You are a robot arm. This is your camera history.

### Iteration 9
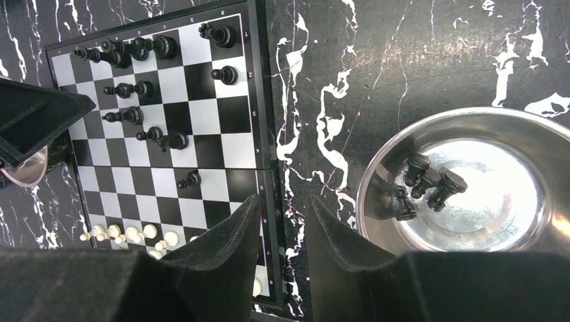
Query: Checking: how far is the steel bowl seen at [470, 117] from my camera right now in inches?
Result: 6.6 in.
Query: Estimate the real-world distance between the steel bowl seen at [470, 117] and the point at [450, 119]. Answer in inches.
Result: 0.4 in.
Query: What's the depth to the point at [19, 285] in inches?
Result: 1.2 in.

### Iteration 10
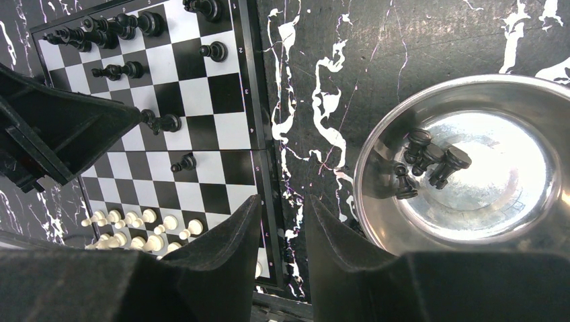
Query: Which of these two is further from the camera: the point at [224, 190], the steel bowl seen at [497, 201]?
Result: The point at [224, 190].
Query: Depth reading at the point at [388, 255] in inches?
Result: 2.9 in.
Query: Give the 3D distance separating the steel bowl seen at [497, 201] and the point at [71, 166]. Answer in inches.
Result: 11.9 in.
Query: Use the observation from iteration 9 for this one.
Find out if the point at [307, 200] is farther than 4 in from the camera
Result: Yep.

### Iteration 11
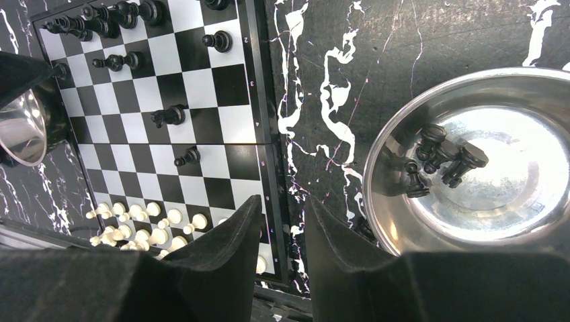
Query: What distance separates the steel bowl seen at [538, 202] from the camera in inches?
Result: 7.1 in.
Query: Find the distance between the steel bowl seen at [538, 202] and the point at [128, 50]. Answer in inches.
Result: 13.5 in.

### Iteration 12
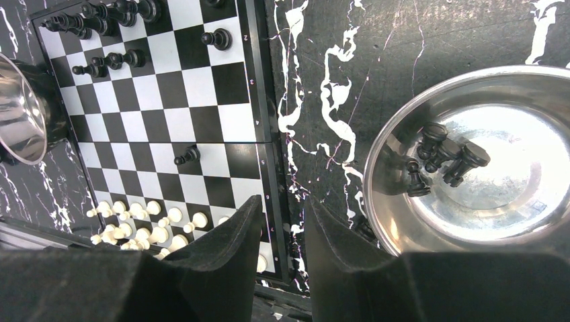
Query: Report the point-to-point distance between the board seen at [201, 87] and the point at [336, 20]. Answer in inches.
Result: 4.7 in.
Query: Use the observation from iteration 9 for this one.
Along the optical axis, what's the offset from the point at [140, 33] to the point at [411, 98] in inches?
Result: -2.5 in.
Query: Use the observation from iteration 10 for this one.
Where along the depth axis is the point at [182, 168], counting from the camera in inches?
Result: 10.8 in.
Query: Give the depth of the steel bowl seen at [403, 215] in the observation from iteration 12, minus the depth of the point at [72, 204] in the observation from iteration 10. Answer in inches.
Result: -8.4 in.
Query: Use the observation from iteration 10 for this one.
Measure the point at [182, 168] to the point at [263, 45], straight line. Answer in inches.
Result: 5.3 in.
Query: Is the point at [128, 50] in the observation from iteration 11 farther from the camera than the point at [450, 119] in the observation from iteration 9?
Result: Yep.
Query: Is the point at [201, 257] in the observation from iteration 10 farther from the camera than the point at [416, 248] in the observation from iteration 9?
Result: Nope.
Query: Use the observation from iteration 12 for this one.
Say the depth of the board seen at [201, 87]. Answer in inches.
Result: 9.6 in.
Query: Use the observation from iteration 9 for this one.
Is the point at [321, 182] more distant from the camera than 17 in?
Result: Nope.
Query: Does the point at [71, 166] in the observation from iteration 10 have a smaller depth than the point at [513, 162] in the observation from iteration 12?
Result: Nope.
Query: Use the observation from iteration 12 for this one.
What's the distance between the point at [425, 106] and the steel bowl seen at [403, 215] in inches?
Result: 3.2 in.
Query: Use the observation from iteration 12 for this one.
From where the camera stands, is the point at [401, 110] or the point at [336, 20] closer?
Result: The point at [401, 110].
